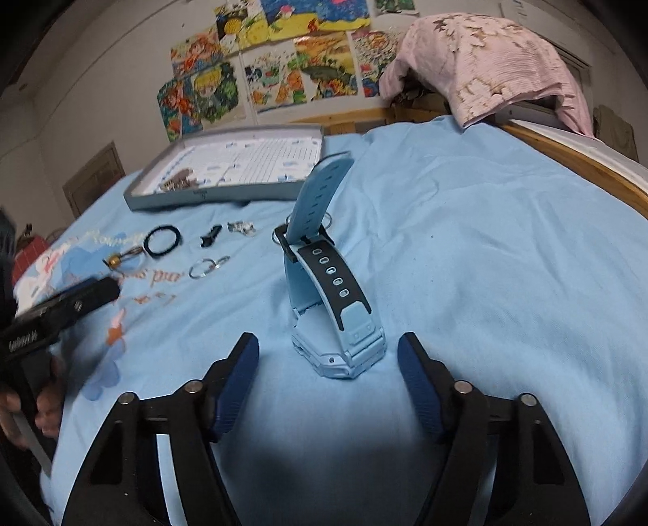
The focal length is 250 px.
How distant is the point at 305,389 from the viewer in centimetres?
11.3

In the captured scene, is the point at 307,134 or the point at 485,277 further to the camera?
the point at 307,134

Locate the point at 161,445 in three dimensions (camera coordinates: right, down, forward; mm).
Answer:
(-82, 86, 81)

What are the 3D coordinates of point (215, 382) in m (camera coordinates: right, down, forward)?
(-0.040, 0.039, 0.077)

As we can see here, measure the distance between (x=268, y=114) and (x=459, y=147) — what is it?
1077mm

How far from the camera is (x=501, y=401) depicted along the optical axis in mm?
63

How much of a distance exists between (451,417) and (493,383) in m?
0.03

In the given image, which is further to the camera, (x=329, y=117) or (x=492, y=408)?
(x=329, y=117)

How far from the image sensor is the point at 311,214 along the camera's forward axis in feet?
0.35

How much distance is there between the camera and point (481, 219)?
0.481ft

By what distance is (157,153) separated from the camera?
1.12 metres

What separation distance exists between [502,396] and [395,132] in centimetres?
47.1

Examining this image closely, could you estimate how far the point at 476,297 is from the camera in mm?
107

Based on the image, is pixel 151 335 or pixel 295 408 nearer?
pixel 295 408

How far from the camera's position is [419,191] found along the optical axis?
0.21 metres

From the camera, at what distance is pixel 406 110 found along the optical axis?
892 mm

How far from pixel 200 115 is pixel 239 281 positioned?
1331mm

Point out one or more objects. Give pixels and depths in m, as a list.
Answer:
- tray (227, 198): 0.318 m
